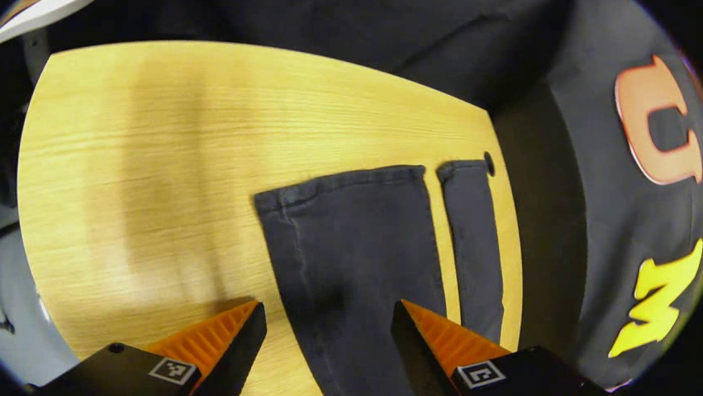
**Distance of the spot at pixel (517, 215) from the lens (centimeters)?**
57.1 centimeters

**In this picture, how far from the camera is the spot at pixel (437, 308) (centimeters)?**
27.3 centimeters

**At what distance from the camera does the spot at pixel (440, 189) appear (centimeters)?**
32.5 centimeters

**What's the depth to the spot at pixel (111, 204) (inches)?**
4.2 inches

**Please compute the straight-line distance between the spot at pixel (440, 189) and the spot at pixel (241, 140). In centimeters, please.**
24.9 centimeters

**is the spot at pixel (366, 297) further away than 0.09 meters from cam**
Yes

